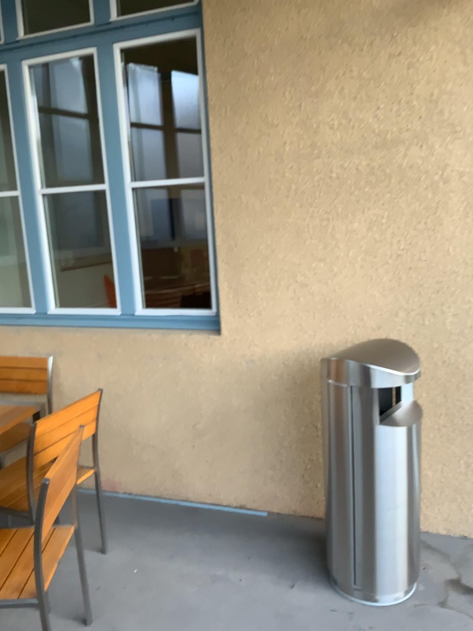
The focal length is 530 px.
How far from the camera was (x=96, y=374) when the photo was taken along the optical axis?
3.13 metres

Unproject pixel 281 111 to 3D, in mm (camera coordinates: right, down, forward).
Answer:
(216, -940, 2516)

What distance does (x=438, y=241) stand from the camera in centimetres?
238

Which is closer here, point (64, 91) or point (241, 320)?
point (241, 320)

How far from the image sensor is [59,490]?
1808 mm

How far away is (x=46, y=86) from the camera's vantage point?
175 inches

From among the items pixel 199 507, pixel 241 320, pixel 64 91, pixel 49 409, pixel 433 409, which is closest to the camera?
pixel 433 409

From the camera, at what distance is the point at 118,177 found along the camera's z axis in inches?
119

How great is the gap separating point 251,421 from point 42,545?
1308 millimetres

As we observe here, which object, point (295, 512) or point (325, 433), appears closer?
point (325, 433)

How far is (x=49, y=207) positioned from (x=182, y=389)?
8.20 ft

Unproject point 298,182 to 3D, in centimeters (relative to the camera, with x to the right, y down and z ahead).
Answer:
(30, -61, 255)

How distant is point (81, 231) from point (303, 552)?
334cm

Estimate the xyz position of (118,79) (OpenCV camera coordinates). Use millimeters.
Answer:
(-655, -1282, 2953)

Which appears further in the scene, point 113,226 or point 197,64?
point 113,226

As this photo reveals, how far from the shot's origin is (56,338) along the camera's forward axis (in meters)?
3.20

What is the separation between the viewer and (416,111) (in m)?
2.33

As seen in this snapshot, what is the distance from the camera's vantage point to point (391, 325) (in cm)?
253

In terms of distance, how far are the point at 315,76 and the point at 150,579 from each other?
7.94ft

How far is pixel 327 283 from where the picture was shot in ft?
8.52

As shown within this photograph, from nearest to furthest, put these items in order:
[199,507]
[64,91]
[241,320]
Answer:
[241,320], [199,507], [64,91]

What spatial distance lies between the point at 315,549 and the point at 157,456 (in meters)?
1.04

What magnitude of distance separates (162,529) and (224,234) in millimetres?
1591
